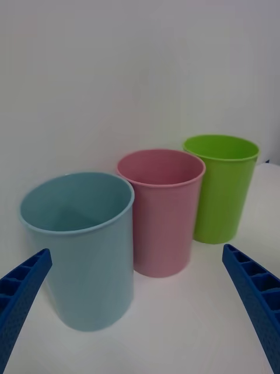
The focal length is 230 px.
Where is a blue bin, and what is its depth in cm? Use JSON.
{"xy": [82, 245], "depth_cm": 27.9}
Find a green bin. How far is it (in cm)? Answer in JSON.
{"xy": [222, 184], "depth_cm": 46.7}
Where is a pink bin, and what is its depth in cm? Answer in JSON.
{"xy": [160, 207], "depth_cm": 37.9}
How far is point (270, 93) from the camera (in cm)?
76.4
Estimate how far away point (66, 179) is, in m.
0.40
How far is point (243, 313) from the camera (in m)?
0.40
